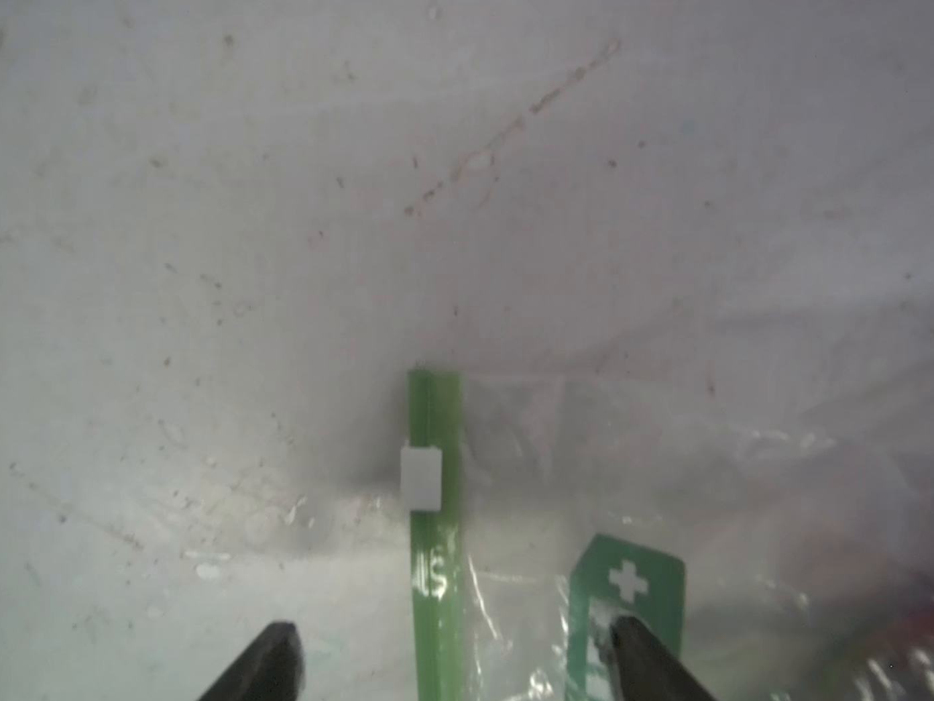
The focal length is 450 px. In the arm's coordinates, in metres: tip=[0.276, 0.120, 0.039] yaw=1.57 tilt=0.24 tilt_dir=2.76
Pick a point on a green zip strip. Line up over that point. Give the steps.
Green zip strip: at (436, 663)
Going straight down, the gripper lands at: (443, 561)
Gap right in the image ~ -0.002 m
Gap up in the image ~ -0.031 m
Image right, in the arm's axes = (cos(yaw), sin(yaw)) = (cos(1.57), sin(1.57)) = (0.001, 1.000)
Image up, in the arm's axes = (-sin(yaw), cos(yaw)) = (-1.000, 0.001)
Move = gap right * image right + gap up * image up = -0.002 * (0.001, 1.000) + (-0.031) * (-1.000, 0.001) = (0.031, -0.002) m
Goal = tip + move = (0.276, 0.120) + (0.031, -0.002) = (0.307, 0.118) m
Length of the move = sqrt(0.031**2 + (-0.002)**2) = 0.031 m
Lined up to begin with (within 0.02 m)? 0.031 >= 0.02, so no
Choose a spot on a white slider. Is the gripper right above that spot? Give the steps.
White slider: at (422, 479)
Going straight down, the gripper lands at: (443, 561)
Gap right in the image ~ -0.005 m
Gap up in the image ~ 0.025 m
Image right, in the arm's axes = (cos(yaw), sin(yaw)) = (cos(1.57), sin(1.57)) = (0.001, 1.000)
Image up, in the arm's axes = (-sin(yaw), cos(yaw)) = (-1.000, 0.001)
Move = gap right * image right + gap up * image up = -0.005 * (0.001, 1.000) + 0.025 * (-1.000, 0.001) = (-0.025, -0.005) m
Goal = tip + move = (0.276, 0.120) + (-0.025, -0.005) = (0.251, 0.115) m
Length of the move = sqrt((-0.025)**2 + (-0.005)**2) = 0.025 m
Lined up (within 0.02 m)? 0.025 >= 0.02, so no
